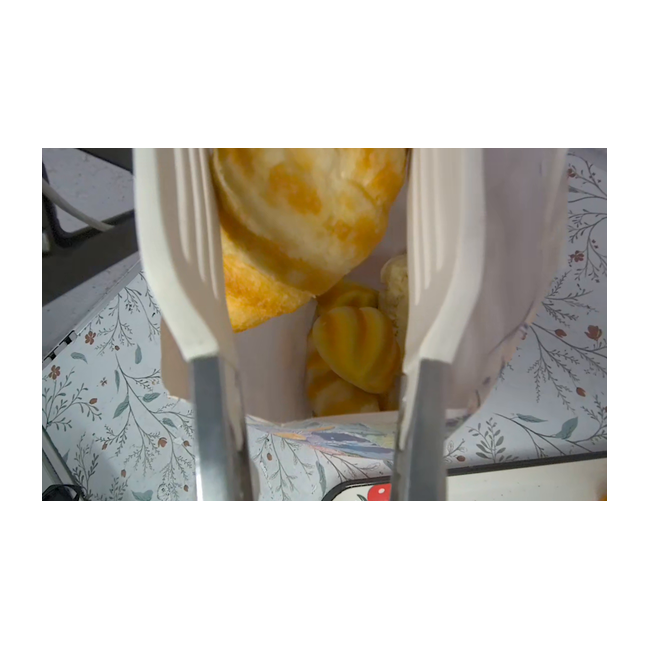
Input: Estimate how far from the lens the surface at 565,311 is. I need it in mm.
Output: The camera is 375 millimetres from the surface at 565,311.
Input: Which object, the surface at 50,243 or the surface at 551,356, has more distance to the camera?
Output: The more distant is the surface at 551,356.
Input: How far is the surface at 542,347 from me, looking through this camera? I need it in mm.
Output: The depth is 364 millimetres.
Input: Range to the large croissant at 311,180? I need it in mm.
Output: Maybe 104 millimetres.
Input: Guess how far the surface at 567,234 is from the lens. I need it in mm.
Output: 408 millimetres or so.
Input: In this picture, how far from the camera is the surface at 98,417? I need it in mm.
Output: 422 millimetres, roughly.
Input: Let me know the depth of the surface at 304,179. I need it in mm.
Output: 104 millimetres.
